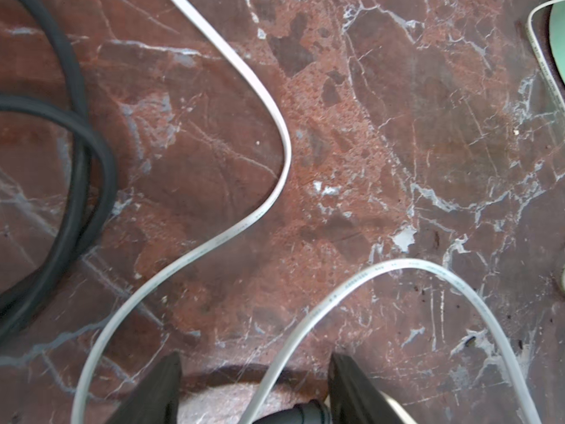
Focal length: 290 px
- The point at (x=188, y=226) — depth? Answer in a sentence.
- It's about 5.3 in away.
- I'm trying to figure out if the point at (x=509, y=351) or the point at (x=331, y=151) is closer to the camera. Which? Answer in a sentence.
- The point at (x=331, y=151) is in front.
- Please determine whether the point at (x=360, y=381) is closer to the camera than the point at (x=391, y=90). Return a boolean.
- True
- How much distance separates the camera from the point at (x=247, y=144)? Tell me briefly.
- Looks like 6.0 in.
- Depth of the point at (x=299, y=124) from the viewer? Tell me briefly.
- About 6.7 in from the camera.
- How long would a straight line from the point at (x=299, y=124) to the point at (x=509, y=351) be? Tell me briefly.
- ~8.7 in
